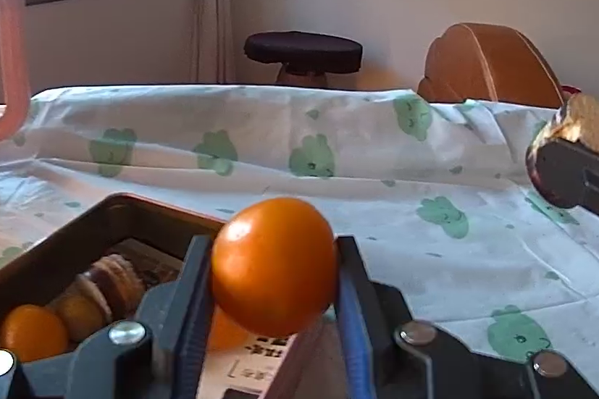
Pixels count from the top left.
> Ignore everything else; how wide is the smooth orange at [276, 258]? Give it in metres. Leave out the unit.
0.030
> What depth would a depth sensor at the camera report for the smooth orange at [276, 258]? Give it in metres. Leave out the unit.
0.101
